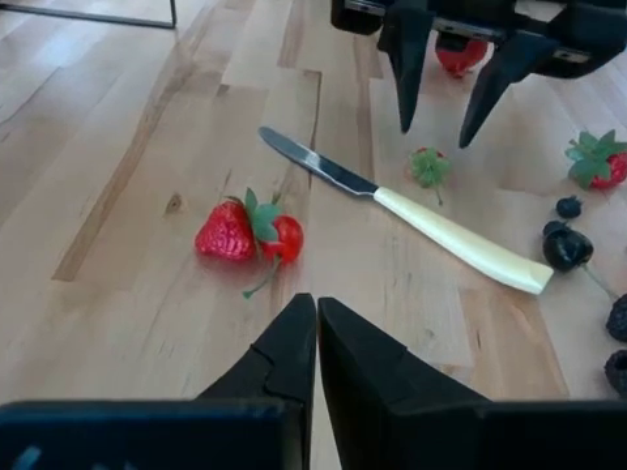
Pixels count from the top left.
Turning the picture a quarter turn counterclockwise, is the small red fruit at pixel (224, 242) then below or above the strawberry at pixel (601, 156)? below
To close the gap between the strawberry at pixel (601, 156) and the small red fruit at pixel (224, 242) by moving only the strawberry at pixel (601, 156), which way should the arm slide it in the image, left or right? left
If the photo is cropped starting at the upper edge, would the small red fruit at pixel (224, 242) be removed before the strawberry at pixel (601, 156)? no
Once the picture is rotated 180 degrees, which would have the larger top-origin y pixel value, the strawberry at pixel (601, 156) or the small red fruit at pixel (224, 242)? the strawberry
